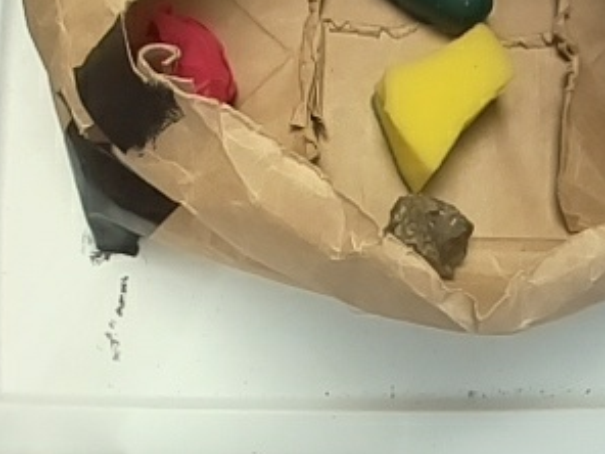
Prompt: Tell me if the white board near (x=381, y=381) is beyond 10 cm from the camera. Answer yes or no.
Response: yes

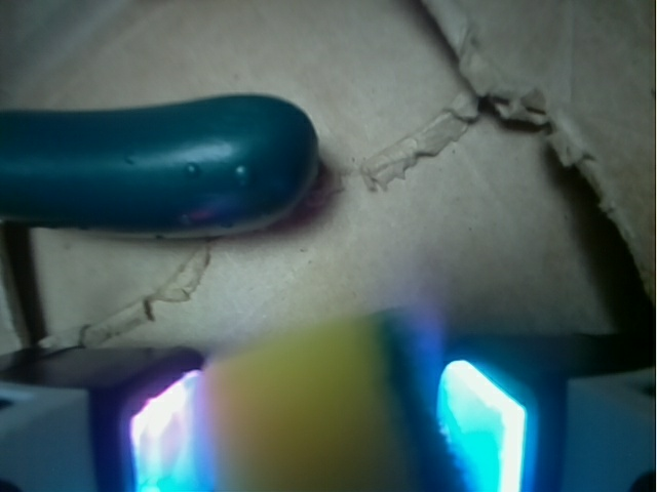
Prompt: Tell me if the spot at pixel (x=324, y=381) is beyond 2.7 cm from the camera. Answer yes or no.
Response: yes

